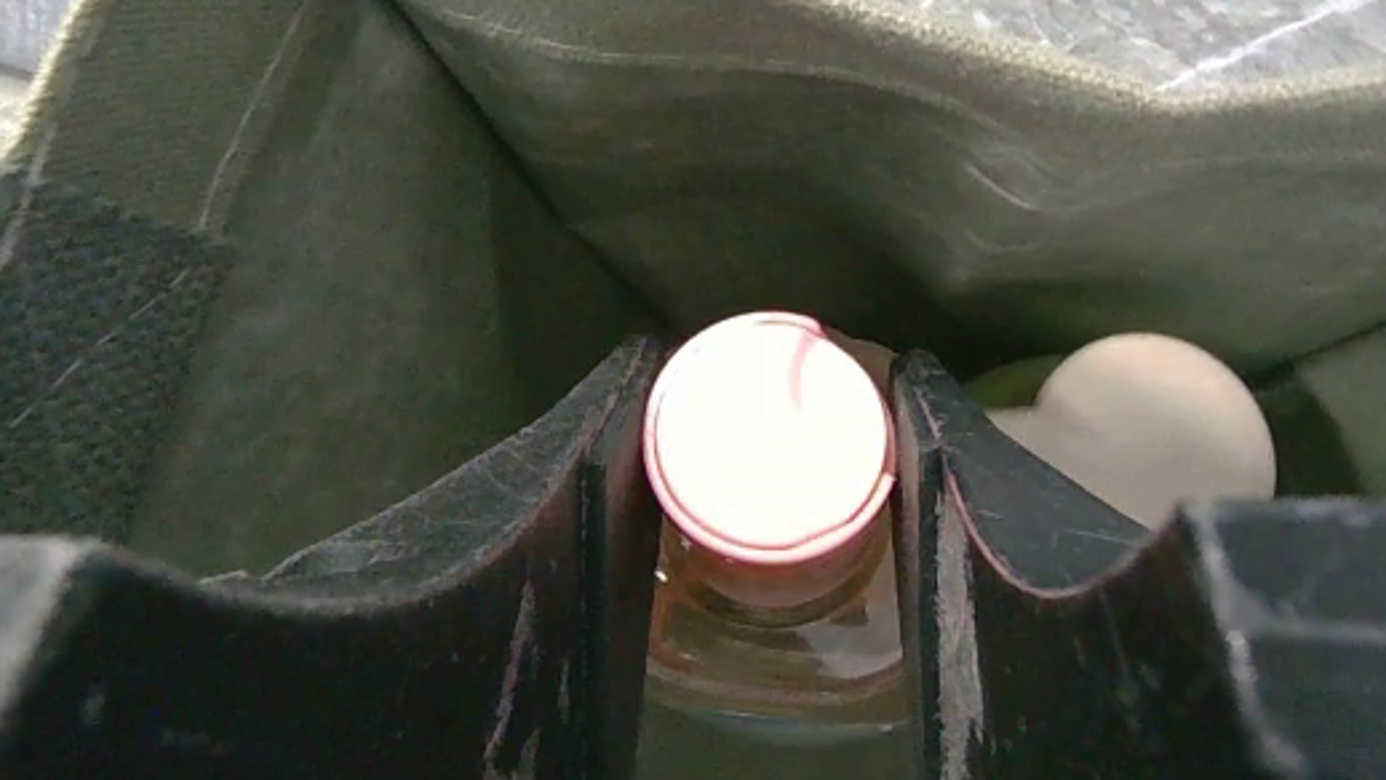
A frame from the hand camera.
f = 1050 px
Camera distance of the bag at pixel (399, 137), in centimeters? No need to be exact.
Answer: 15cm
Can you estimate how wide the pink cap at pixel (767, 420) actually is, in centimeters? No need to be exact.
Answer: 3cm
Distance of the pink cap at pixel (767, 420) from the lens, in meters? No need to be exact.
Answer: 0.13m
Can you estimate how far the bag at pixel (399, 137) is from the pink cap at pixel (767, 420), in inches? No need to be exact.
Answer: 3in
